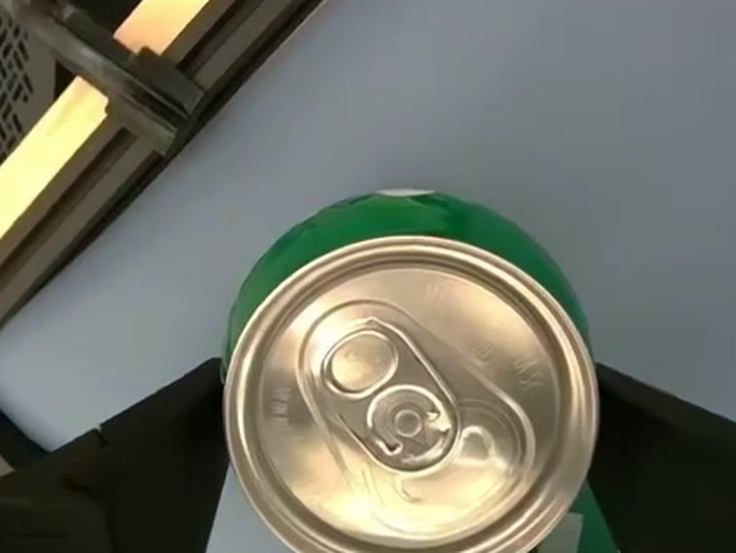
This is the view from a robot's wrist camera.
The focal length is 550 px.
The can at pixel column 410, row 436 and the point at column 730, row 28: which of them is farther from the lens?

The point at column 730, row 28

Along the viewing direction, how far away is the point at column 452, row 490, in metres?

~0.086 m

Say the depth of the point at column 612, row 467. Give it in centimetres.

~9.0 cm

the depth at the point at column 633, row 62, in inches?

~7.5 in

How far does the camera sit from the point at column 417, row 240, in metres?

~0.081 m

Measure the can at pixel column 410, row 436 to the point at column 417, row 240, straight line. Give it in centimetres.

~3.0 cm

